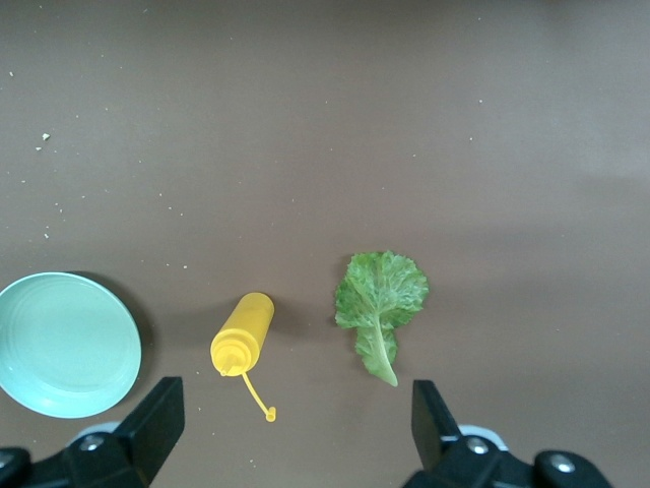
To stack the green lettuce leaf at pixel (382, 290) on top of the yellow squeeze bottle at pixel (236, 348), which way across the picture must the green lettuce leaf at pixel (382, 290) be moved, right or left? Answer in JSON.
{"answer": "left"}
A person faces the camera. To push the green lettuce leaf at pixel (382, 290) toward the yellow squeeze bottle at pixel (236, 348), which way should they slide it, their right or left? Answer in JSON.
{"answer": "right"}
